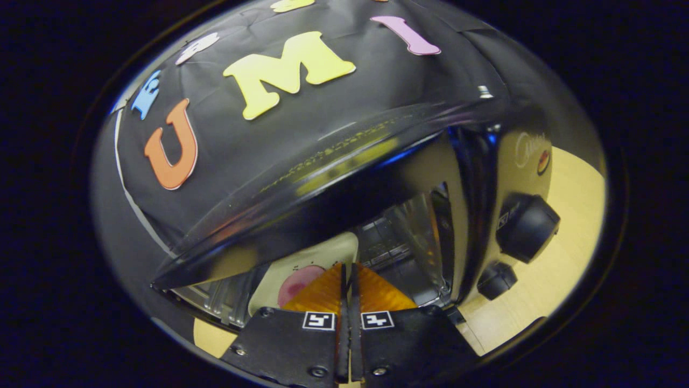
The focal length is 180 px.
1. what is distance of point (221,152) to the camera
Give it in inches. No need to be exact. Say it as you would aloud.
fifteen inches
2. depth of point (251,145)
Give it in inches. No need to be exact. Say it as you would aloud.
fifteen inches
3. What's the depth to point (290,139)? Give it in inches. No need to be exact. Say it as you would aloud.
sixteen inches
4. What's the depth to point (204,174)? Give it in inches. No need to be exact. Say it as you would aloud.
fifteen inches
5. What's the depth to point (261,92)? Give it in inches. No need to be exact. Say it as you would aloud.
thirteen inches
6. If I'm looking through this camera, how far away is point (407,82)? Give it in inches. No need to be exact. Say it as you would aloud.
fourteen inches
